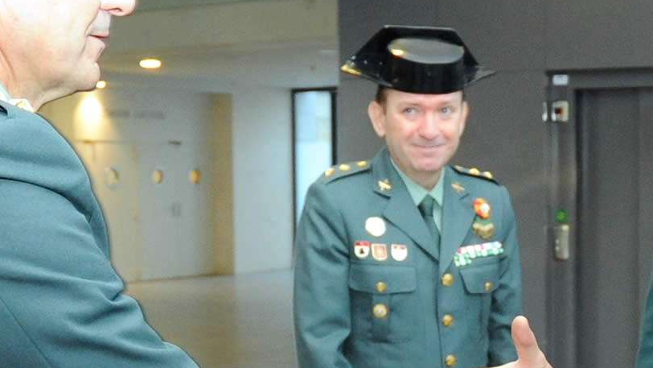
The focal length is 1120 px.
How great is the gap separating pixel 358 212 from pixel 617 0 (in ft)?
11.6

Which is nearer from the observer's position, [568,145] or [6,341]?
[6,341]

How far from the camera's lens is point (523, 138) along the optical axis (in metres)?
6.51

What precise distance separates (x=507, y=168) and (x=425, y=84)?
3.40 m

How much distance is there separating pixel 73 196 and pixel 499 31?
5558 mm

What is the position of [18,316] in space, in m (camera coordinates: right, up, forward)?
(-0.30, -0.13, 1.16)

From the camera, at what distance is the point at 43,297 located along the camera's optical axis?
1162 mm

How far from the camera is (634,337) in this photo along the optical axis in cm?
649

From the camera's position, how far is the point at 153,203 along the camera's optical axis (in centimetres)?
1680

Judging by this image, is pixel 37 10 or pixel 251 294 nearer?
pixel 37 10

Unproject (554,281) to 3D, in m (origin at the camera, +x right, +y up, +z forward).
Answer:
(1.34, -0.57, 6.53)

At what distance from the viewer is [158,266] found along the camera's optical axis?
16.9 m

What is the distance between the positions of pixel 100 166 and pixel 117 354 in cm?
1533

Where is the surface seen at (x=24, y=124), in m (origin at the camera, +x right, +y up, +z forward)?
(-0.31, 0.06, 1.21)

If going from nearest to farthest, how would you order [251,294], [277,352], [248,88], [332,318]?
[332,318] < [277,352] < [251,294] < [248,88]

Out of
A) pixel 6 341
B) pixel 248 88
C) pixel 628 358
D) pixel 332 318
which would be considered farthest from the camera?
pixel 248 88

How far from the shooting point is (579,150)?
6.61 meters

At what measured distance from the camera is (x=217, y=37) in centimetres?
1236

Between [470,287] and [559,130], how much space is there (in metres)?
3.52

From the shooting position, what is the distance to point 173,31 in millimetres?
12575

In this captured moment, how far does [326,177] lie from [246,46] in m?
9.37

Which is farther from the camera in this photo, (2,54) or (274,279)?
(274,279)

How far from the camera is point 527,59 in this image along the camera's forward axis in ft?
21.3
